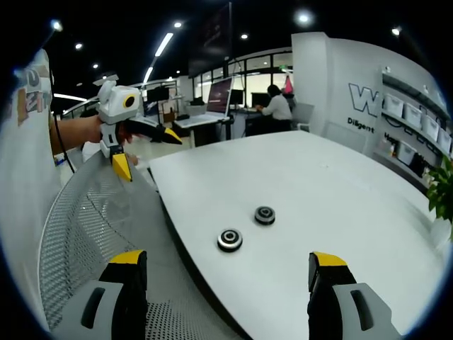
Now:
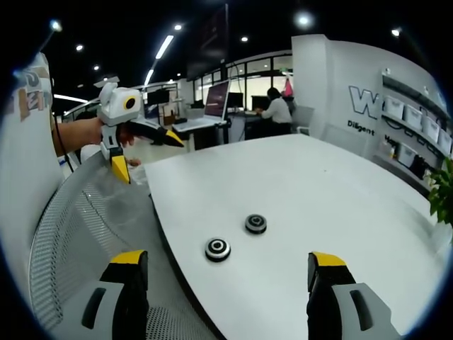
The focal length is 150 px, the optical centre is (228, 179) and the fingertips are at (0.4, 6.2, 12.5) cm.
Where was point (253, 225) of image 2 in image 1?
[262, 216]
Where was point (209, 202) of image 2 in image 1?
[217, 196]
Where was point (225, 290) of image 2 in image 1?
[239, 280]
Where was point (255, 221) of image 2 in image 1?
[264, 212]
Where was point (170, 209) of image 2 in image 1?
[179, 203]
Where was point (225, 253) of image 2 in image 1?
[237, 243]
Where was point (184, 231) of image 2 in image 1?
[194, 224]
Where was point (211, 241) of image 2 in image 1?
[224, 231]
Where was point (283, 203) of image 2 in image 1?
[289, 196]
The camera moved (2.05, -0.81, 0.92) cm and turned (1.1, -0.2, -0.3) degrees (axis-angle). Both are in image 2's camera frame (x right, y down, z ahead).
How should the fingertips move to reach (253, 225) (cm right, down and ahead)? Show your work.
Match in image 1: (262, 216)
Lens distortion: small
With the camera's turn undone = (262, 216) rotated by (-1.1, 0.2, 0.3) degrees = (263, 219)
Parallax in x = 263 - 253 = 10 px
Pixels from centre = 263 - 228 = 35 px
Depth = (focal length * move right - pixels from centre * move ahead) / parallax = (150 * 2.05 - 35 * 0.92) / 10 = (307.5 - 32.2) / 10 = 275.3 / 10 = 27.5 cm
Right of the camera: about 4.7 cm
Down from the camera: about 8.8 cm
Offset = (right, down, depth) - fingertips = (4.7, 8.8, 27.5) - (0.4, 6.2, 12.5) = (4.3, 2.6, 15.0) cm
Is that point where the fingertips would close? no
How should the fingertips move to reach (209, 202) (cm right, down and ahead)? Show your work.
Match in image 1: (217, 196)
Lens distortion: small
With the camera's turn undone = (217, 196) rotated by (-1.1, 0.2, 0.3) degrees = (217, 199)
Parallax in x = 217 - 209 = 8 px, too small to triangulate
Depth: about 36.0 cm
Right of the camera = (x - centre x) * depth / focal length = (209 - 228) * 36.0 / 150 = -4.6 cm
Down from the camera = (y - centre y) * depth / focal length = (202 - 179) * 36.0 / 150 = 5.5 cm
Offset = (right, down, depth) - fingertips = (-4.6, 5.5, 36.0) - (0.4, 6.2, 12.5) = (-5.0, -0.7, 23.5) cm
Is that point where the fingertips would close? no
